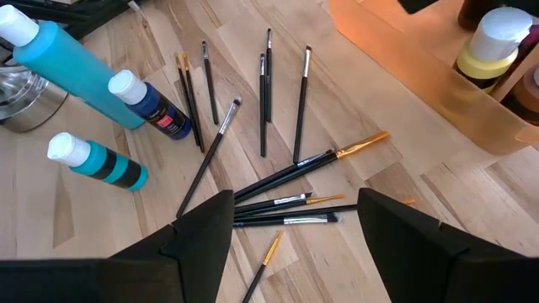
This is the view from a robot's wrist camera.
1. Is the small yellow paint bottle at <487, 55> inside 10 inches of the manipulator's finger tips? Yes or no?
yes
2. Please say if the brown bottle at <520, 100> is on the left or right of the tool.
Should be right.
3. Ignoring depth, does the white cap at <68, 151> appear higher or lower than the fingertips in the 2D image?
In the 2D image, the white cap at <68, 151> appears higher than the fingertips.
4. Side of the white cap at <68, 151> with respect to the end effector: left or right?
Looks like left.
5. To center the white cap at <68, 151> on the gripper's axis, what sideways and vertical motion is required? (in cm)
Go 19.4 centimetres left and 2.9 centimetres down.
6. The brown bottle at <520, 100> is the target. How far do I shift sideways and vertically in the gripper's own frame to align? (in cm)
Shift 15.8 centimetres right and 2.3 centimetres up.
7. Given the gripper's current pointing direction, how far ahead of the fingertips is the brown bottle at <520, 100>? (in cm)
That'd be 9.1 centimetres.
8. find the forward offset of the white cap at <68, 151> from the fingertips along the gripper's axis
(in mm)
129 millimetres forward.
